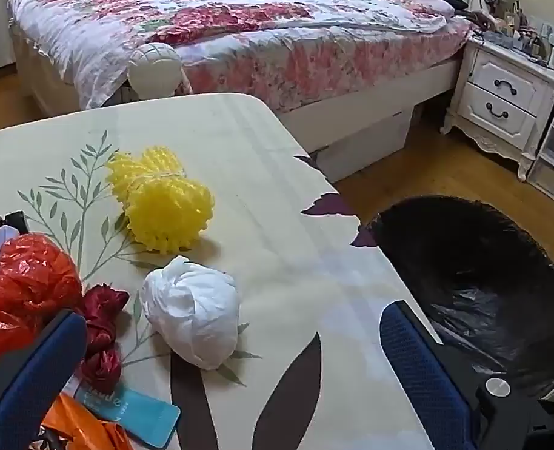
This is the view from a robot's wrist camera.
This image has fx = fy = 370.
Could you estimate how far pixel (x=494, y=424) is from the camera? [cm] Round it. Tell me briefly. From where the picture was taken, pixel (x=494, y=424) is about 6 cm away.
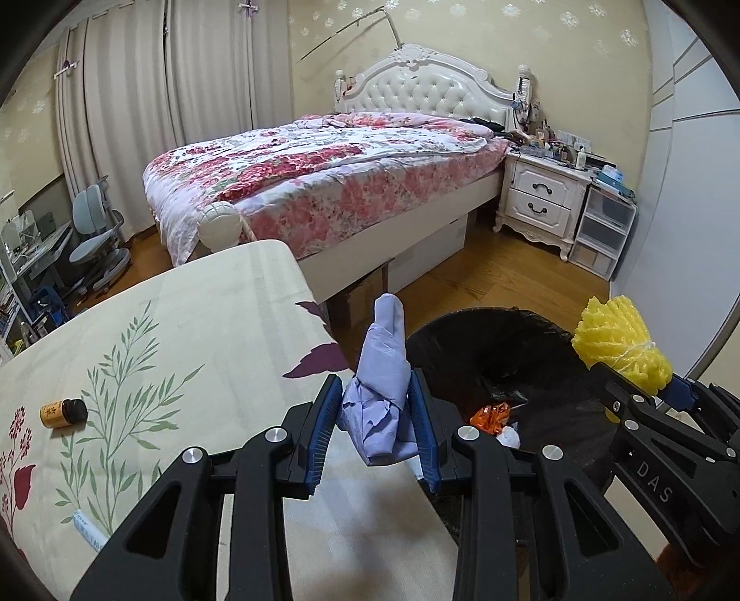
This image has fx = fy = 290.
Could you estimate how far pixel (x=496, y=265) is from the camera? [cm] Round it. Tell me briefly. From where the picture was taken, pixel (x=496, y=265) is about 141 cm away.
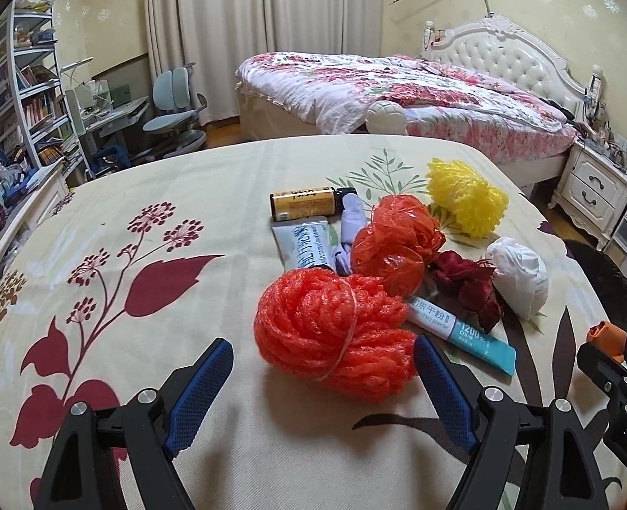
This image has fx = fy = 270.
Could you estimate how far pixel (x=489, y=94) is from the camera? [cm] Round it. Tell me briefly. From where the picture was taken, pixel (x=489, y=94) is about 98 cm away.
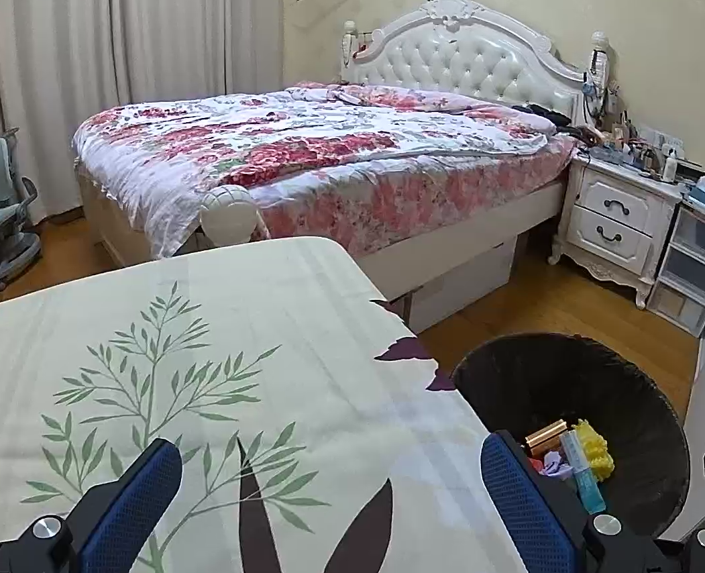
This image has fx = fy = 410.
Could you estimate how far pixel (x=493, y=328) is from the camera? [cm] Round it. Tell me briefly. From where the picture was taken, pixel (x=493, y=328) is about 139 cm away.
